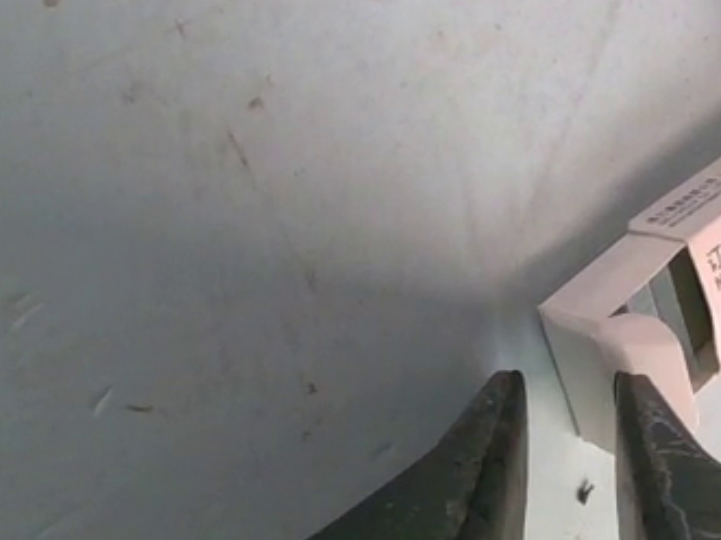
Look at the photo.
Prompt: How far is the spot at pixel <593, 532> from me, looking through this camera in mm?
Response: Along the camera's viewing axis, the spot at pixel <593, 532> is 168 millimeters out.

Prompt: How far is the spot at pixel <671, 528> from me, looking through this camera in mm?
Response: Along the camera's viewing axis, the spot at pixel <671, 528> is 81 millimeters out.

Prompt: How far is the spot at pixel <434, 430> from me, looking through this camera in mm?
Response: Along the camera's viewing axis, the spot at pixel <434, 430> is 143 millimeters out.

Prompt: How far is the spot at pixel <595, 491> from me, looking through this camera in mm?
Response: Along the camera's viewing axis, the spot at pixel <595, 491> is 167 millimeters out.

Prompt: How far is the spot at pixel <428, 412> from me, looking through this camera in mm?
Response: Along the camera's viewing axis, the spot at pixel <428, 412> is 142 millimeters out.

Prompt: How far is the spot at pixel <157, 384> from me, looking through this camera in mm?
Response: Along the camera's viewing axis, the spot at pixel <157, 384> is 117 millimeters out.

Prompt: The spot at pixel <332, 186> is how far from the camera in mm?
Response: The range from the camera to the spot at pixel <332, 186> is 130 millimeters.

